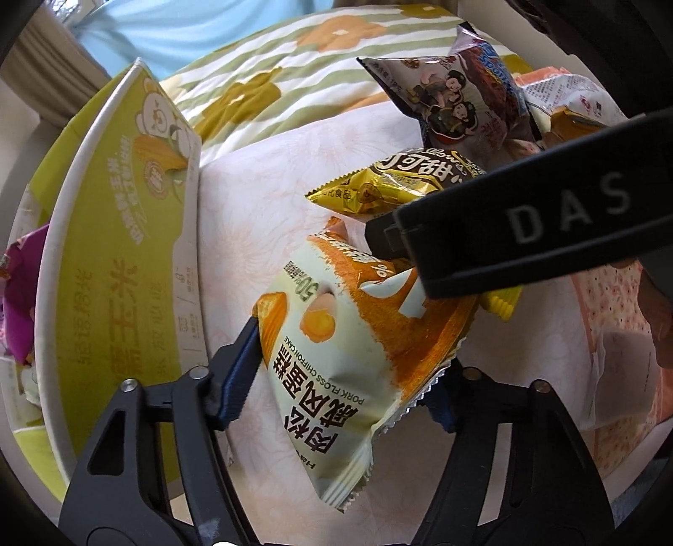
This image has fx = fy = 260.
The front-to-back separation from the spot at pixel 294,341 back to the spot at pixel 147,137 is 0.045 meters.
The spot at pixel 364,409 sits 0.069 meters from the camera.
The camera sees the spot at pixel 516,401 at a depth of 0.058 meters.
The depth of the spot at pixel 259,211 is 0.189 meters.
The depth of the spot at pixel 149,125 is 0.133 meters.
